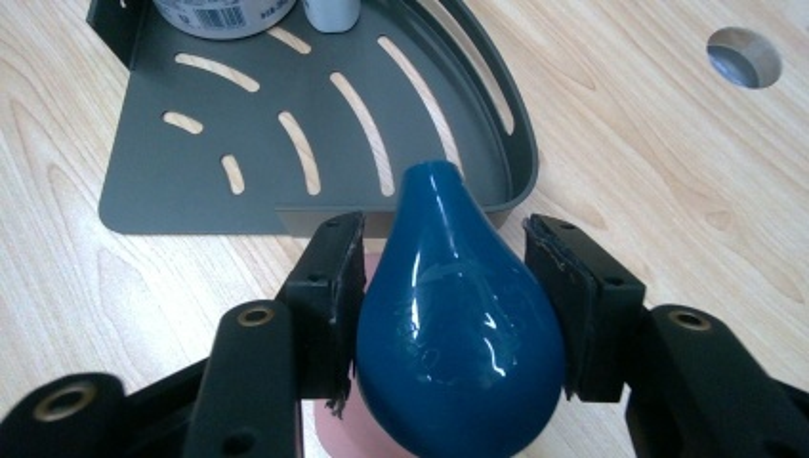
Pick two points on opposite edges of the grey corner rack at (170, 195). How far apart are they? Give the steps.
Actual span ~ 22.3 cm
Edges: (121, 118), (527, 118)
Span in the image = 527 - 121 = 406 px
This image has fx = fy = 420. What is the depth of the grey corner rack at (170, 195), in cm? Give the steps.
Distance = focal length * actual span / span in the image = 420 * 22.3 / 406 = 23.1 cm
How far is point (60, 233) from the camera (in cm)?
21.2
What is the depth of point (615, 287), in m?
0.071
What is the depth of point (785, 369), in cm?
21.4
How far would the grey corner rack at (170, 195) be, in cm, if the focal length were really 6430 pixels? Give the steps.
Distance = focal length * actual span / span in the image = 6430 * 22.3 / 406 = 353.2 cm
